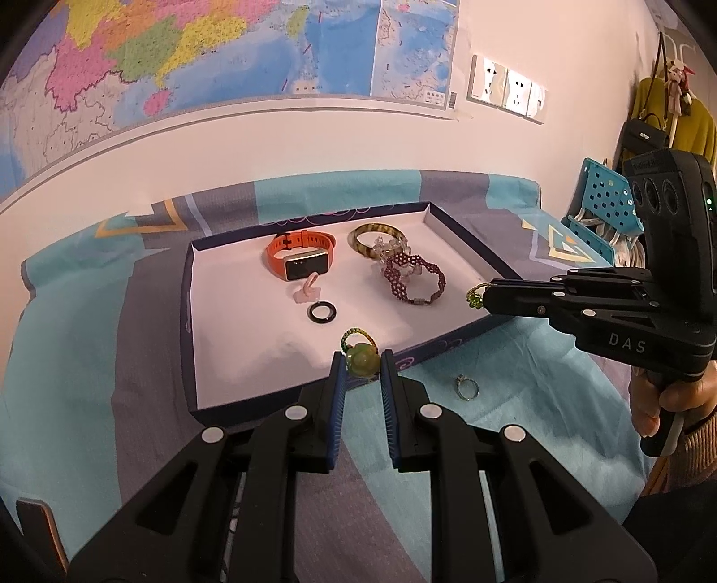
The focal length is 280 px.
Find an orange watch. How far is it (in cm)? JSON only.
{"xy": [292, 268], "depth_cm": 24.3}
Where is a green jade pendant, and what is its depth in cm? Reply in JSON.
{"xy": [362, 357], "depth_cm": 12.3}
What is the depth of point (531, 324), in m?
0.241
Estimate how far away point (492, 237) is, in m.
0.357
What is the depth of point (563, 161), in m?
0.551
